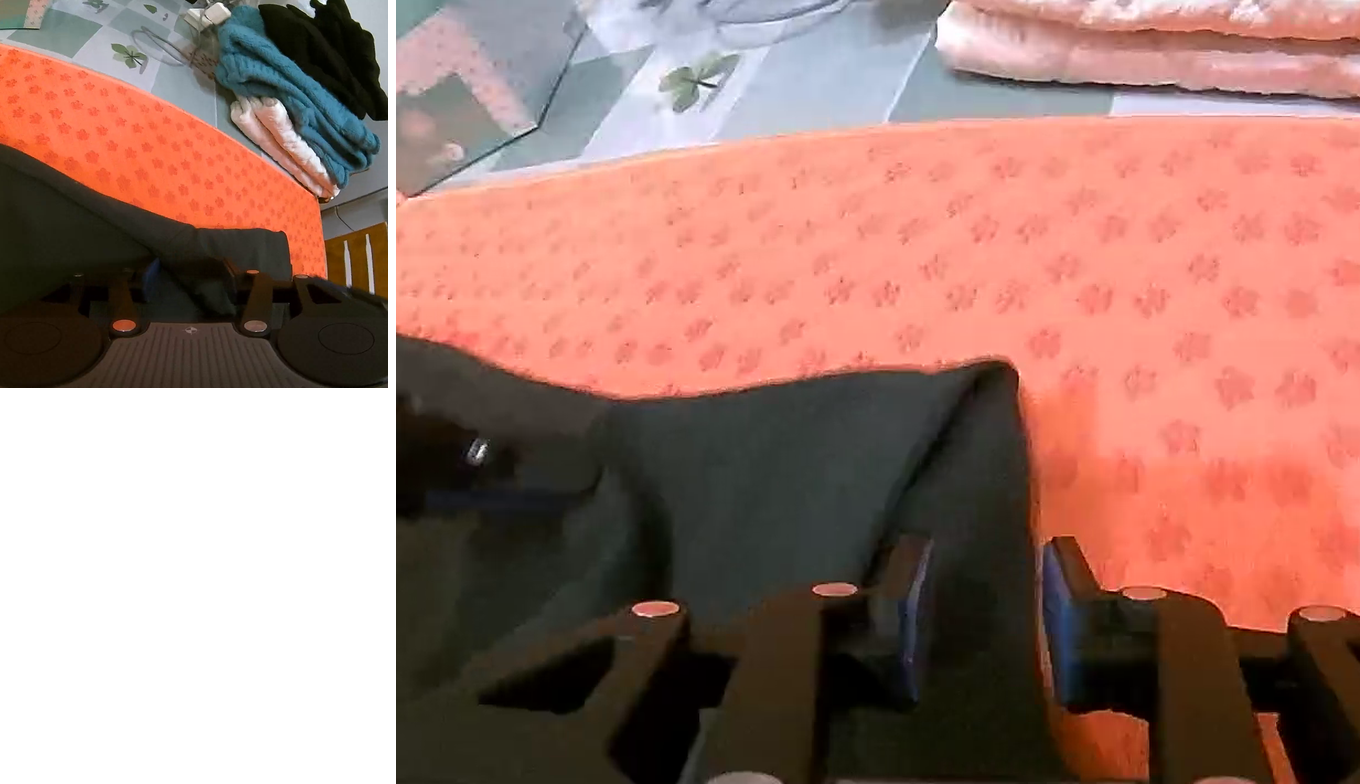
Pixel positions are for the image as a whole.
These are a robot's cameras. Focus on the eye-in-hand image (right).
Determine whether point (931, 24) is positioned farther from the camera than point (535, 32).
no
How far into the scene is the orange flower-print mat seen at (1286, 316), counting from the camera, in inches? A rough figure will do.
9 in
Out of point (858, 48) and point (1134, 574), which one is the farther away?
point (858, 48)
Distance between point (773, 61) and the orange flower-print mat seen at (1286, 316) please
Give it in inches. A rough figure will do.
12 in
